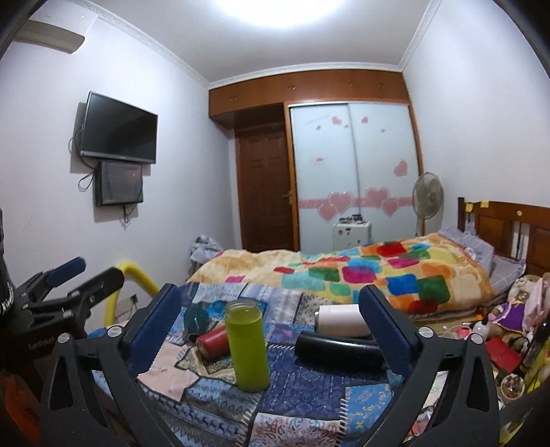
Does this frame include the black flask?
Answer: yes
